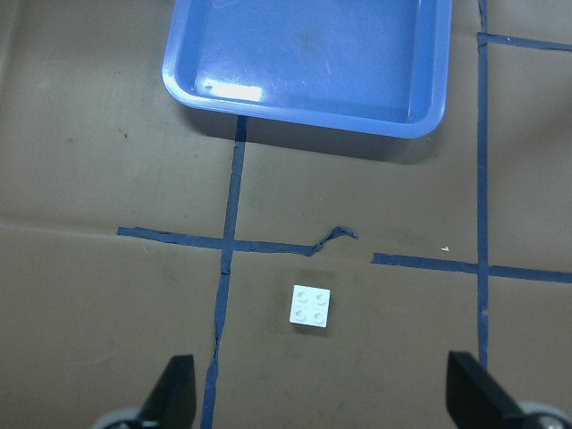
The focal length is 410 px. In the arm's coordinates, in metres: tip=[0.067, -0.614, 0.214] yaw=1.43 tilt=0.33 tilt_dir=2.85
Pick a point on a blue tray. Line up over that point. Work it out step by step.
Blue tray: pixel (346, 64)
Spot straight below the gripper: (291, 335)
Gap right in the image ≈ 0.061 m
Gap up in the image ≈ 0.264 m
Image right, in the arm's axes = (cos(yaw), sin(yaw)) = (cos(1.43), sin(1.43)) = (0.140, 0.990)
Image up, in the arm's axes = (-sin(yaw), cos(yaw)) = (-0.990, 0.140)
Move = gap right × image right + gap up × image up = 0.061 × (0.140, 0.990) + 0.264 × (-0.990, 0.140) = (-0.253, 0.097) m
Target = tip + move = (0.067, -0.614) + (-0.253, 0.097) = (-0.186, -0.517) m
Distance to move = √((-0.253)² + 0.097²) = 0.271 m
Lined up before moving (within 0.02 m)? 0.271 ≥ 0.02, so no
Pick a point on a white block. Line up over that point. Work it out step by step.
White block: pixel (310, 301)
Spot straight below the gripper: (291, 335)
Gap right in the image ≈ 0.016 m
Gap up in the image ≈ 0.029 m
Image right, in the arm's axes = (cos(yaw), sin(yaw)) = (cos(1.43), sin(1.43)) = (0.140, 0.990)
Image up, in the arm's axes = (-sin(yaw), cos(yaw)) = (-0.990, 0.140)
Move = gap right × image right + gap up × image up = 0.016 × (0.140, 0.990) + 0.029 × (-0.990, 0.140) = (-0.026, 0.020) m
Target = tip + move = (0.067, -0.614) + (-0.026, 0.020) = (0.041, -0.594) m
Distance to move = √((-0.026)² + 0.020²) = 0.033 m
Lined up before moving (within 0.02 m)? 0.033 ≥ 0.02, so no
